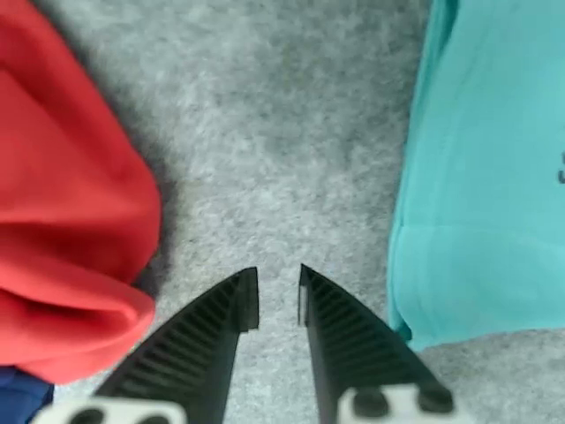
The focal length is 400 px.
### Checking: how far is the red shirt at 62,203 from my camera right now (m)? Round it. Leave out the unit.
0.11

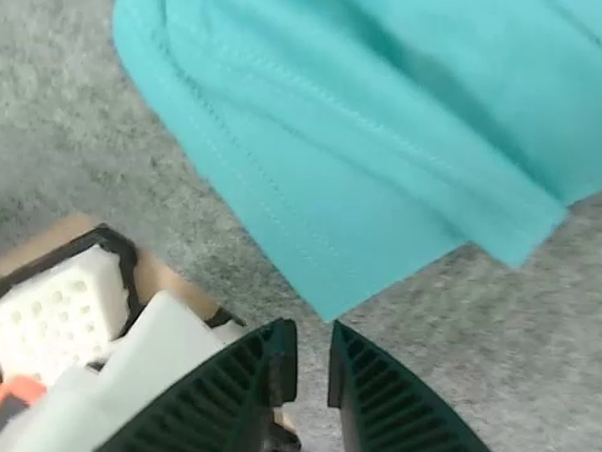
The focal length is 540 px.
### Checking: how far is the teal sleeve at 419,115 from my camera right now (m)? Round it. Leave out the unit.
0.15

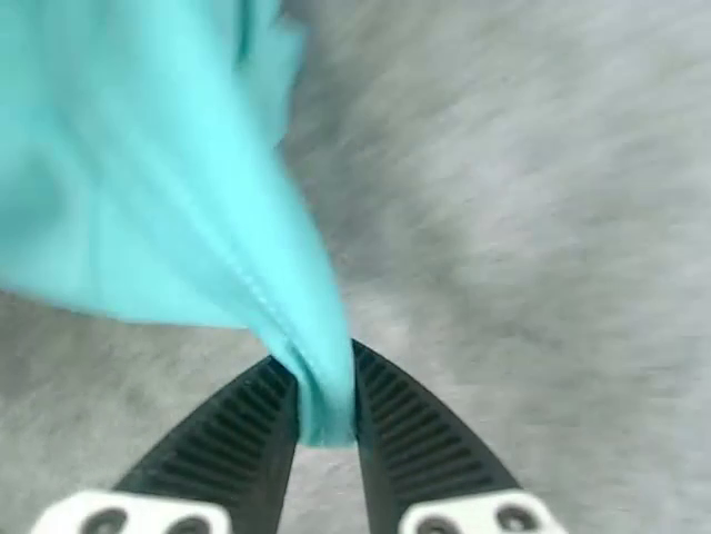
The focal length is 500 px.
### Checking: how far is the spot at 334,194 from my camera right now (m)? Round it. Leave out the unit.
0.20

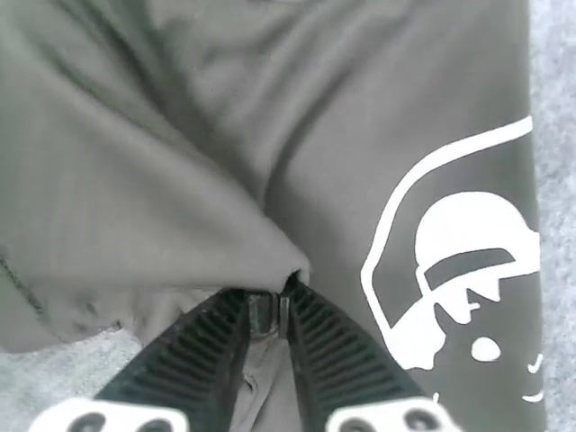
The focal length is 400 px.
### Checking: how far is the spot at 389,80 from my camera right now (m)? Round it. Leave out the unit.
0.13

